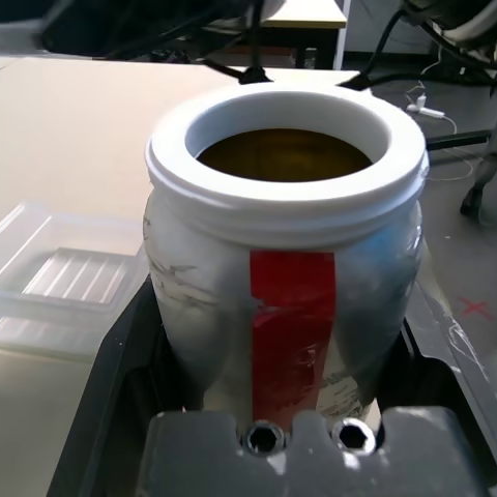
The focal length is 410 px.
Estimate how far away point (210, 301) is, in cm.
7.6
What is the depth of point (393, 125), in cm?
8.3
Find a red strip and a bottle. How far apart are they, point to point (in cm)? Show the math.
Red strip: pixel (292, 322), depth ≈ 7.2 cm
Bottle: pixel (376, 280), depth ≈ 7.4 cm
Offset across the image ≈ 1.7 cm
Depth offset = 7.4 − 7.2 = 0.2 cm
Distance = √(offset across the image² + depth offset²) = √(1.7² + 0.2²) = 1.7 cm
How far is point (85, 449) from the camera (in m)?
0.071
